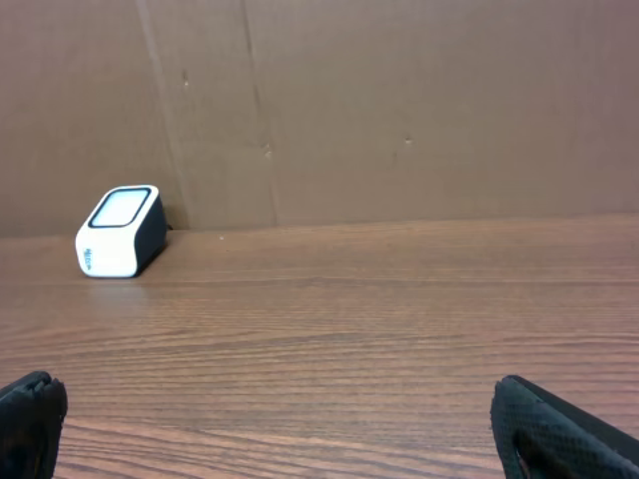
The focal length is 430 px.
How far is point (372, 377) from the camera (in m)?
0.352
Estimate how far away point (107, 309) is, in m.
0.508
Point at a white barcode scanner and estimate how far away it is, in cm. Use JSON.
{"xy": [120, 240], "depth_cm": 55.5}
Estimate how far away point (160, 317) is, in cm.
47.7
